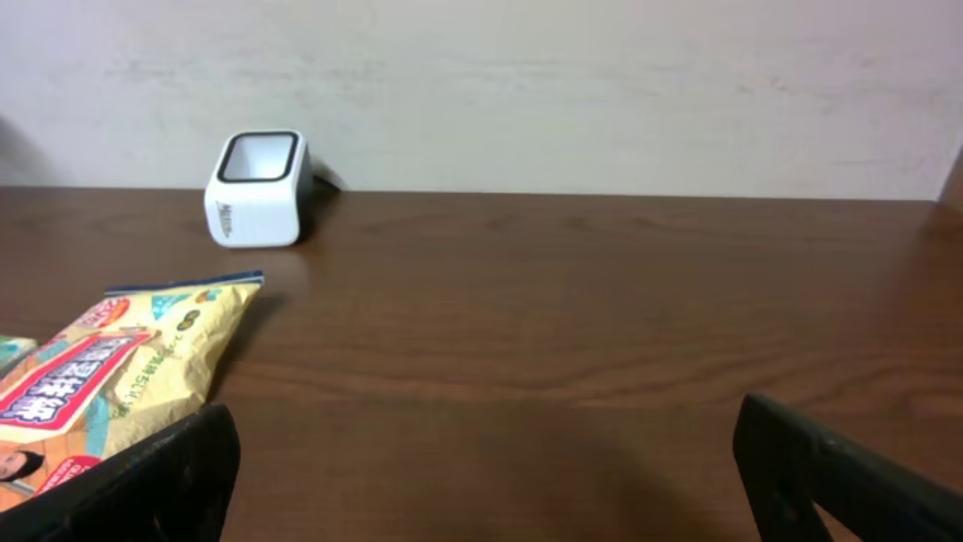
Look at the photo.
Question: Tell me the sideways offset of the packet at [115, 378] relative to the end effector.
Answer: left 0.223 m

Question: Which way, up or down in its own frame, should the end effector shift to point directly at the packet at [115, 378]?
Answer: down

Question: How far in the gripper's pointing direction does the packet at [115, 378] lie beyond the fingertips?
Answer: 0.168 m

